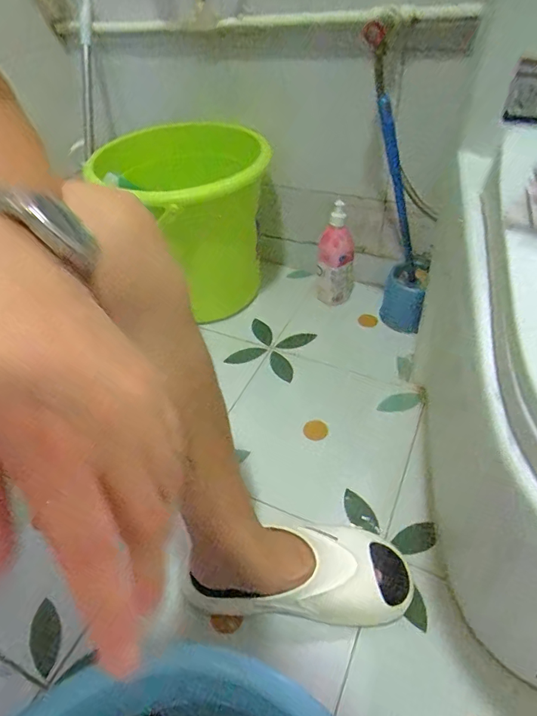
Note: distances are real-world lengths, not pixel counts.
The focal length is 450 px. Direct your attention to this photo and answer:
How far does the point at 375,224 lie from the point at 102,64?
72.1 centimetres

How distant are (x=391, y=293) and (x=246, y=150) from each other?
0.398m

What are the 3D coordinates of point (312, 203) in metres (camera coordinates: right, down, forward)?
(0.090, -0.317, 0.919)

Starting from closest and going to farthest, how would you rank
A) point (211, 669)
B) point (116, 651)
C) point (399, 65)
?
1. point (116, 651)
2. point (211, 669)
3. point (399, 65)

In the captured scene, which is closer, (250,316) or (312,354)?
(312,354)

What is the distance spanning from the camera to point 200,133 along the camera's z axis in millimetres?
905

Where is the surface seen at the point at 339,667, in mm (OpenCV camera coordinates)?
(82, 355, 518)

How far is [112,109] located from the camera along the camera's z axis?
104.8 cm

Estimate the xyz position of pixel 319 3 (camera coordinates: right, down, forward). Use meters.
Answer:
(0.078, -0.541, 0.684)

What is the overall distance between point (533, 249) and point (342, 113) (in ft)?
2.050

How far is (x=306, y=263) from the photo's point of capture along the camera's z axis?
0.970 m

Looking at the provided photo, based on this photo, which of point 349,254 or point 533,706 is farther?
point 349,254

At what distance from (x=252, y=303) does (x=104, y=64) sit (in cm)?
64.3

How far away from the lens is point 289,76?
84.1cm

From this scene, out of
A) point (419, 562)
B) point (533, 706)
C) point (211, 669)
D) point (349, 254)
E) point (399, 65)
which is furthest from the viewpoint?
point (349, 254)

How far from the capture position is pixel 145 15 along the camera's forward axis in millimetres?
907

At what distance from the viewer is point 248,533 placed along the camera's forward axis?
512 mm

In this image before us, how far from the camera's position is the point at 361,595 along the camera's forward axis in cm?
51.8

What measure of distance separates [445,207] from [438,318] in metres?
0.212

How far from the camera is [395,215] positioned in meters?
0.839

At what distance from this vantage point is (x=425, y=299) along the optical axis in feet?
2.846

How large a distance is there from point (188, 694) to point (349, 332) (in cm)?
65.0
